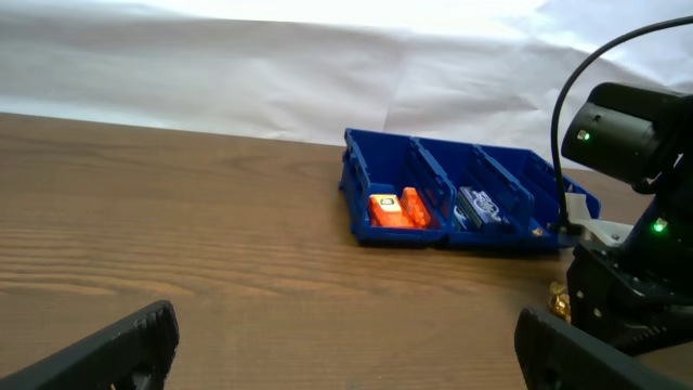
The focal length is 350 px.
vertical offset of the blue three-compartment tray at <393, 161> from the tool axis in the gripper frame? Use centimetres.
Move the gripper 11.2 cm down.
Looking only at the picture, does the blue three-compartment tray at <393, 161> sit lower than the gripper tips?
No.
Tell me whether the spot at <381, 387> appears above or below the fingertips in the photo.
The spot at <381, 387> appears below the fingertips in the photo.
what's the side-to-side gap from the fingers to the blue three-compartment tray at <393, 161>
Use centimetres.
5.2 cm right, approximately.
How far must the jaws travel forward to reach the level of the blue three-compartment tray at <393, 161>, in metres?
0.415 m in the pointing direction.
